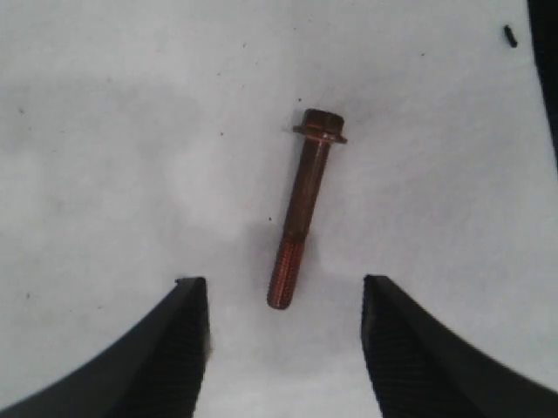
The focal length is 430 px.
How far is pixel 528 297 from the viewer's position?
0.545 feet

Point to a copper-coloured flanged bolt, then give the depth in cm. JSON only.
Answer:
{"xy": [305, 209], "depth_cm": 15.7}

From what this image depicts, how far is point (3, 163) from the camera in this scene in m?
0.176

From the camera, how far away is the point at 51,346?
0.583 feet

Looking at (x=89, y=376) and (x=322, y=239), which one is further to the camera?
(x=322, y=239)

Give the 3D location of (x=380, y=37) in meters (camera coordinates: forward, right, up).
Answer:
(0.164, 0.038, 0.058)

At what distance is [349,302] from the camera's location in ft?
0.555

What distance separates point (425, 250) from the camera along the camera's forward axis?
166 mm

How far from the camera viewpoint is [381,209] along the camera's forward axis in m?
0.167

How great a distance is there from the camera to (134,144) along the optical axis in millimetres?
172

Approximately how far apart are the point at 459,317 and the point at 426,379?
105 millimetres

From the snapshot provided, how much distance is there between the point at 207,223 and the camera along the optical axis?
17.2 centimetres

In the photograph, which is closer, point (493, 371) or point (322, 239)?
point (493, 371)

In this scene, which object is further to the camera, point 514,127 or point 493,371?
point 514,127

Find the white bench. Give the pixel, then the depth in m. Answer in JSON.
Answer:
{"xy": [105, 130], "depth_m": 0.173}

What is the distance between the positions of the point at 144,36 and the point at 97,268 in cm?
9.5

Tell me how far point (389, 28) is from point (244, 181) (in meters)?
0.080

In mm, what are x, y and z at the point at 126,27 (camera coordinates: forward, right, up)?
(171, -60, 64)

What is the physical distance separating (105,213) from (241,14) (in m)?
0.096
